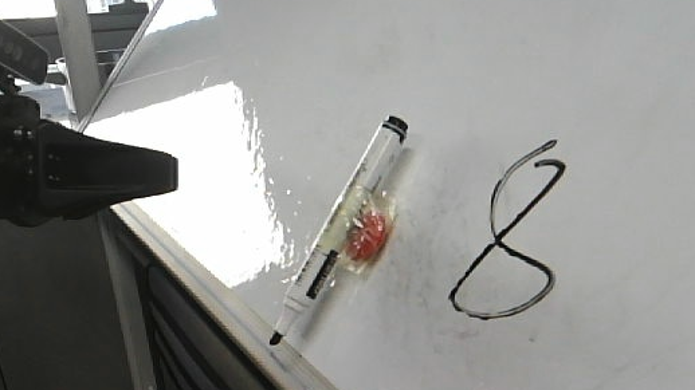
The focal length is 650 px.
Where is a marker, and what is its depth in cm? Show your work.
Position in the image: (381, 153)
Edges: (273, 345), (400, 120)
Apparent span = sqrt((400 - 273)**2 + (345 - 120)**2) = 258 px
True span ~ 14.9 cm
Depth = focal length * true span / apparent span = 650 * 14.9 / 258 = 37.5 cm
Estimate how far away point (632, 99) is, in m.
0.282
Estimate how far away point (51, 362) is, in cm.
101.4
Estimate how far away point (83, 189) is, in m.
0.368
